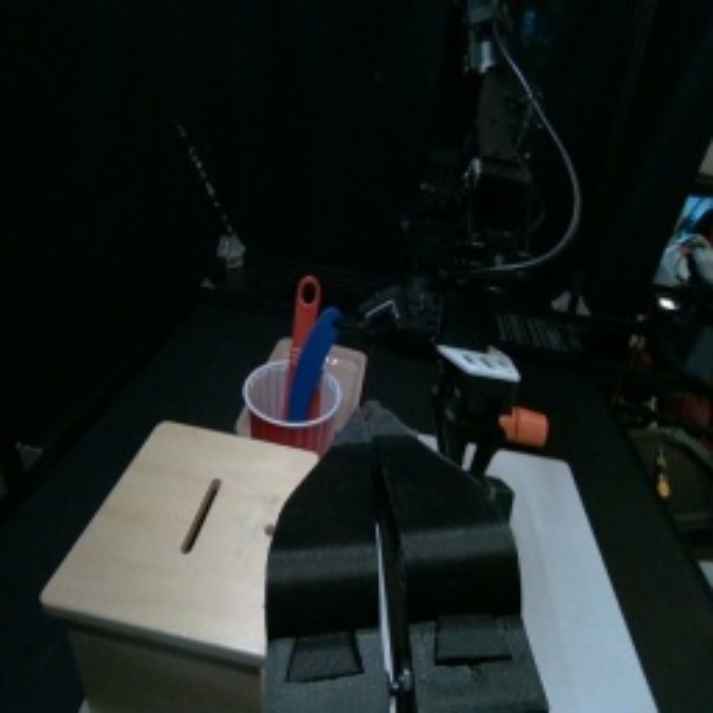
depth to the spot at (285, 369) (centimeters) ... 46
depth to the spot at (644, 215) (centimeters) ... 76
depth to the spot at (57, 636) (centimeters) ... 34
depth to the spot at (399, 394) (centimeters) ... 62
depth to the spot at (176, 57) (centimeters) ... 68
depth to the spot at (416, 274) (centimeters) ... 71
est. distance the spot at (57, 636) to the spot at (644, 215) (centimeters) ... 94
range the spot at (176, 57) to the spot at (243, 73) (centimeters) ... 17
